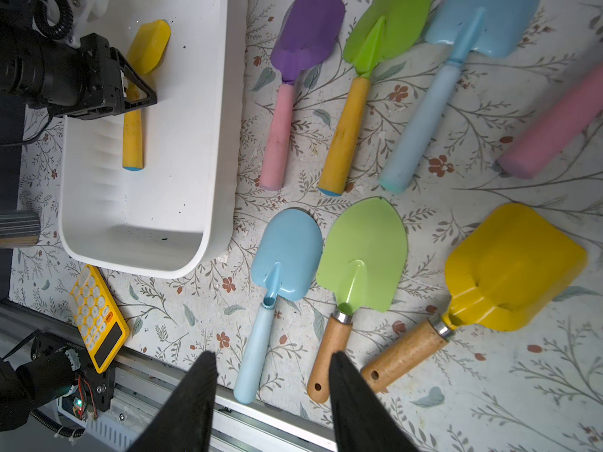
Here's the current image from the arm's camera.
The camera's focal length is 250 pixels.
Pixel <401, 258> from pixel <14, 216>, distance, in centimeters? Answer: 62.1
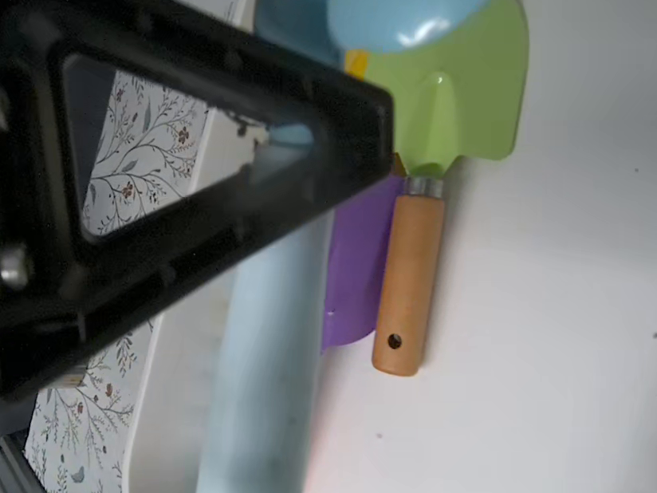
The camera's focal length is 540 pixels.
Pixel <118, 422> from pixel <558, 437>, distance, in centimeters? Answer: 34.9
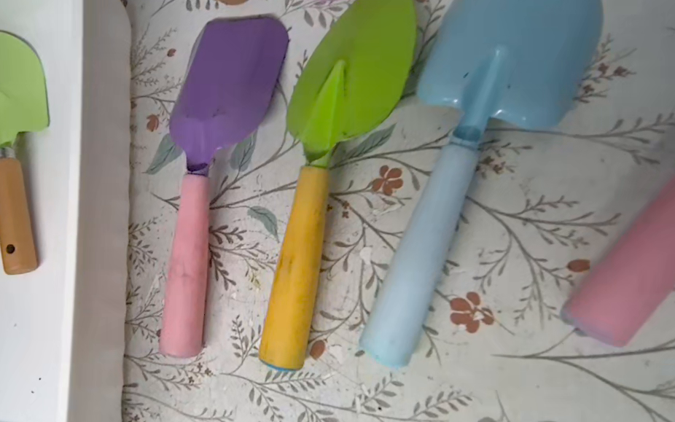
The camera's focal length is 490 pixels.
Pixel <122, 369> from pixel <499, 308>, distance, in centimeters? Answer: 23.0
